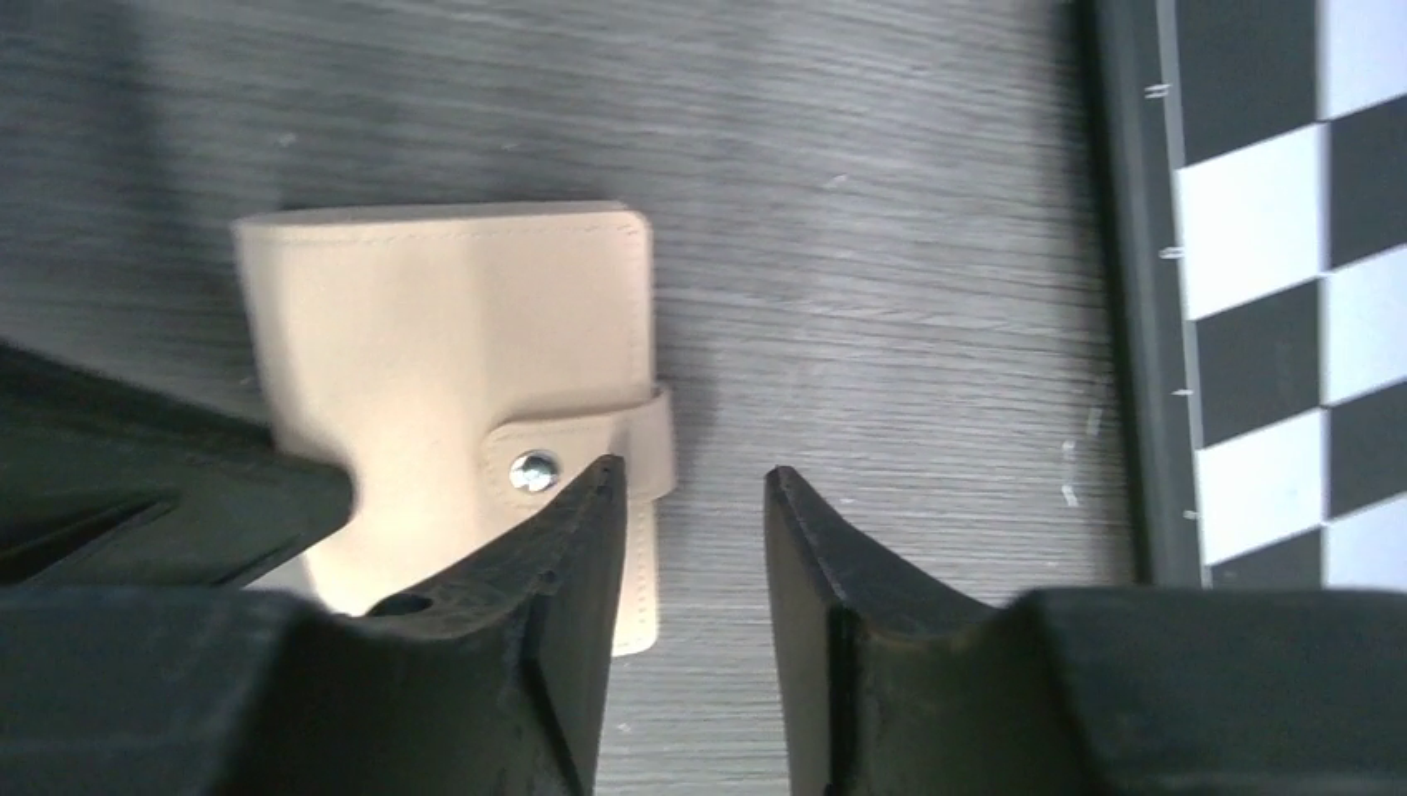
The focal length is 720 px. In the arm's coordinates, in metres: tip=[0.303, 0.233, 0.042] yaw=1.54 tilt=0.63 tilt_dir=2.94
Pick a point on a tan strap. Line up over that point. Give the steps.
Tan strap: at (628, 431)
Going straight down, the gripper lands at: (679, 436)
Error right in the picture ≈ -0.013 m
Error up in the picture ≈ 0.009 m
Picture right, in the arm's axes = (cos(yaw), sin(yaw)) = (cos(1.54), sin(1.54)) = (0.031, 1.000)
Picture up, in the arm's axes = (-sin(yaw), cos(yaw)) = (-1.000, 0.031)
Move = error right × picture right + error up × picture up = -0.013 × (0.031, 1.000) + 0.009 × (-1.000, 0.031) = (-0.009, -0.013) m
New position = tip + move = (0.303, 0.233) + (-0.009, -0.013) = (0.294, 0.220) m
Distance to move = √((-0.009)² + (-0.013)²) = 0.016 m
Lined up to begin with (within 0.02 m)? 0.016 < 0.02, so yes
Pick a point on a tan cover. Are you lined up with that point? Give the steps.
Tan cover: at (452, 322)
Going straight down, the gripper lands at: (679, 436)
Error right in the picture ≈ -0.047 m
Error up in the picture ≈ 0.034 m
Picture right, in the arm's axes = (cos(yaw), sin(yaw)) = (cos(1.54), sin(1.54)) = (0.031, 1.000)
Picture up, in the arm's axes = (-sin(yaw), cos(yaw)) = (-1.000, 0.031)
Move = error right × picture right + error up × picture up = -0.047 × (0.031, 1.000) + 0.034 × (-1.000, 0.031) = (-0.035, -0.046) m
New position = tip + move = (0.303, 0.233) + (-0.035, -0.046) = (0.268, 0.187) m
Distance to move = √((-0.035)² + (-0.046)²) = 0.058 m
Lined up (within 0.02 m)? 0.058 ≥ 0.02, so no
